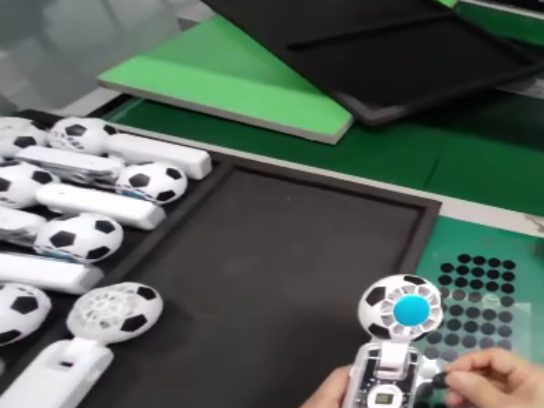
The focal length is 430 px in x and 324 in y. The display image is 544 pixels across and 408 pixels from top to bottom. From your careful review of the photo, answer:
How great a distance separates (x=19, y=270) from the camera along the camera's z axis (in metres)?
0.527

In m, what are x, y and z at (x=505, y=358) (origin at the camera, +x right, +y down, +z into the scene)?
(0.157, 0.147, 0.280)

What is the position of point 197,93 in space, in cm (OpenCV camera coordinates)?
(-9.9, -21.4, 71.0)

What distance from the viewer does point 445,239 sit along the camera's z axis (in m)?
0.498

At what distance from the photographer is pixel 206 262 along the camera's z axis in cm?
53.1

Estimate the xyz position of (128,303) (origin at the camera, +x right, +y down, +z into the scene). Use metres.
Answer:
(-0.107, 0.110, 0.465)

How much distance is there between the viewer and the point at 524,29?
979 millimetres

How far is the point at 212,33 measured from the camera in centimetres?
81.2

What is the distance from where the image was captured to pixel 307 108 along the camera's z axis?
0.656 m

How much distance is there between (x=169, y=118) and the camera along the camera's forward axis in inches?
29.12

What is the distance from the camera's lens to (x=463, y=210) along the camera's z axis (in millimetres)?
512

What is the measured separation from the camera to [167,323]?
1.616 ft

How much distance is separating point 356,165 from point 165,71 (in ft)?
1.156
